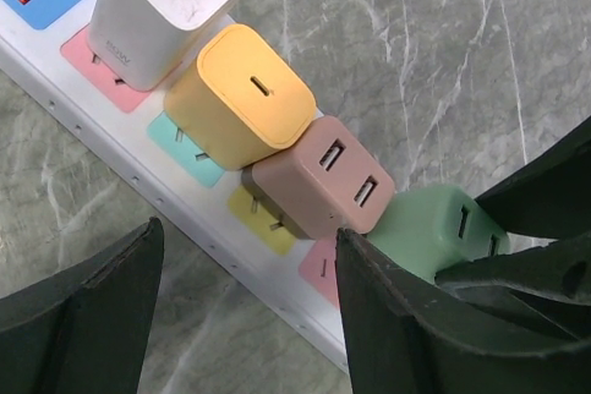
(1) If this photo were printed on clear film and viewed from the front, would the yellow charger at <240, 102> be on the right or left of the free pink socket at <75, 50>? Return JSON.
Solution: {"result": "right"}
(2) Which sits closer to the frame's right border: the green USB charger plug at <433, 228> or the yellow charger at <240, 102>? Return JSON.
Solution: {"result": "the green USB charger plug"}
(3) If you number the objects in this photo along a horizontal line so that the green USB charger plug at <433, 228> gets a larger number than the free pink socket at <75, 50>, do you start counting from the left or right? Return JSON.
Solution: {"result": "left"}
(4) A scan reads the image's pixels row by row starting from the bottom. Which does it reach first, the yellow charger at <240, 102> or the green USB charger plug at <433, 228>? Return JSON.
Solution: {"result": "the green USB charger plug"}
